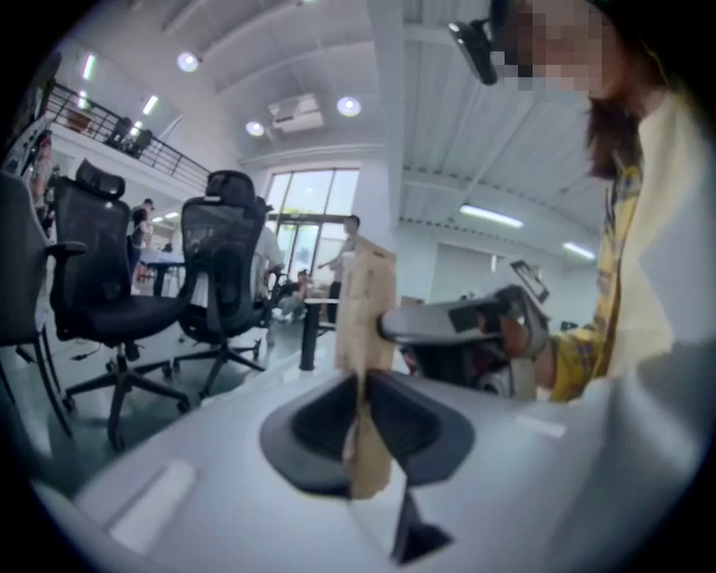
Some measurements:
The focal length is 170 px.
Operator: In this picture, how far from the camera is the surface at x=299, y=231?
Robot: 15.4 feet
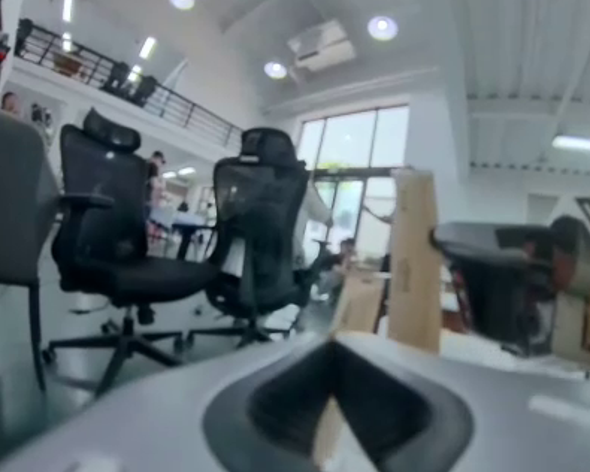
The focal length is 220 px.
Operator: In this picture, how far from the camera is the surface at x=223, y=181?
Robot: 3.4 feet
